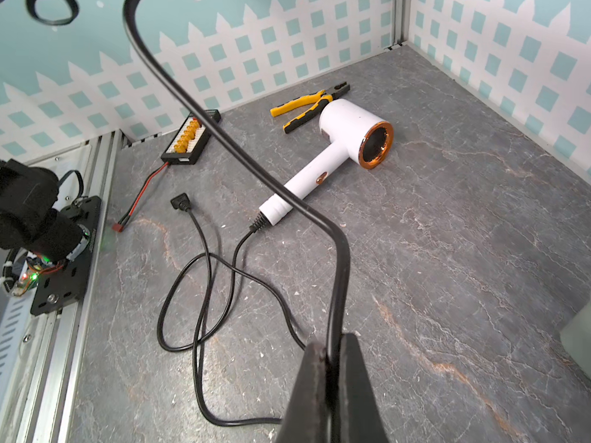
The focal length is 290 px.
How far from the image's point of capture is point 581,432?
24.2 centimetres

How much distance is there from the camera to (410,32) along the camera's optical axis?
2.217 ft

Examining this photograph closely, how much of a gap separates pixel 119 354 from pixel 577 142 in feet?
2.285

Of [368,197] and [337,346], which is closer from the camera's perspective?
[337,346]

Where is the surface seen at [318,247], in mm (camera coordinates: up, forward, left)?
(-33, 408, -35)

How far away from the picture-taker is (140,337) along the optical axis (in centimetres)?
40.2

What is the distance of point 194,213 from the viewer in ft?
1.649

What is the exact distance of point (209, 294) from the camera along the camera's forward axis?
0.410m

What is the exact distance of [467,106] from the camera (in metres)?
0.488

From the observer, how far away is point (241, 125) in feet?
2.011

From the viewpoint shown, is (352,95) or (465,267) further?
(352,95)

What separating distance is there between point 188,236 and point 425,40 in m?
0.656

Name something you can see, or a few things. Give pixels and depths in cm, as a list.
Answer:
- white dryer (344, 131): 43.7 cm

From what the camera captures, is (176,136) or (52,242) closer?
(52,242)

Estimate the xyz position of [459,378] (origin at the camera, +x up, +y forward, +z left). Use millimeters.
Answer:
(-148, 286, -168)

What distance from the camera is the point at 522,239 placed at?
13.41 inches

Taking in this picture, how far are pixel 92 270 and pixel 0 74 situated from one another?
0.412 m

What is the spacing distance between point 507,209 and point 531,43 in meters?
0.261
